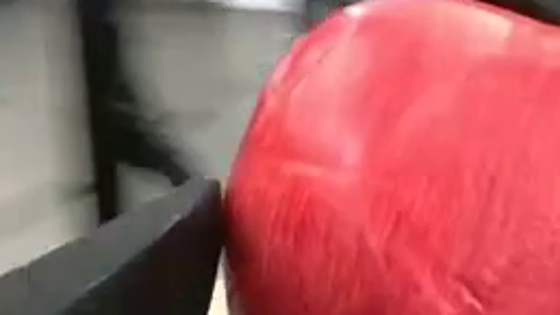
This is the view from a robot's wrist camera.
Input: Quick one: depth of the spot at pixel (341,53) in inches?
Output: around 4.1 inches
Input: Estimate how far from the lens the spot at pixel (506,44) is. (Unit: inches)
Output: around 3.8 inches
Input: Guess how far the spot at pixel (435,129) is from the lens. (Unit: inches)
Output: around 3.7 inches
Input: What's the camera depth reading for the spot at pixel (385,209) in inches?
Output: around 3.7 inches
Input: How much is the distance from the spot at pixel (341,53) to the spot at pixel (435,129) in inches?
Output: around 0.7 inches
